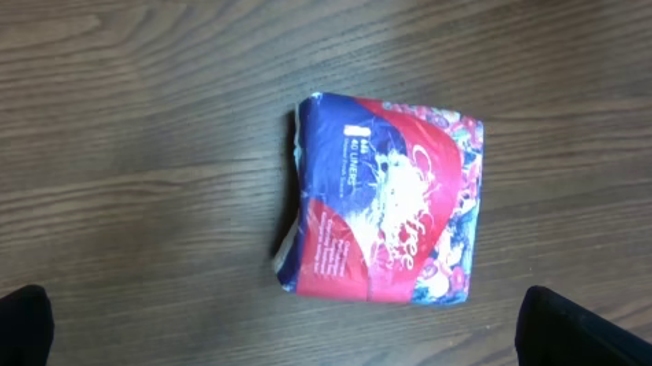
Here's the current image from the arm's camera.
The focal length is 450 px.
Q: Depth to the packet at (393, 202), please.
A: roughly 11.0 in
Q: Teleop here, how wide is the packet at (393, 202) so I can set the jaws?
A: roughly 4.7 in
